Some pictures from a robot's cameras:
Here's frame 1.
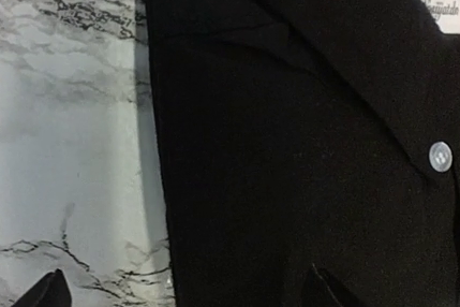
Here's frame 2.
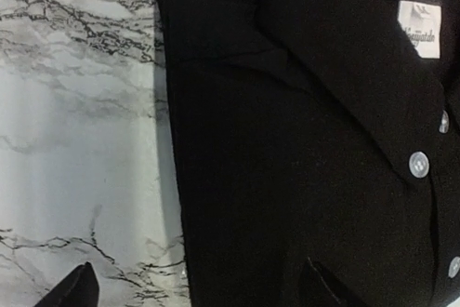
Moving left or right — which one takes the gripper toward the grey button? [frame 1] right
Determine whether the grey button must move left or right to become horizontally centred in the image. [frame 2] left
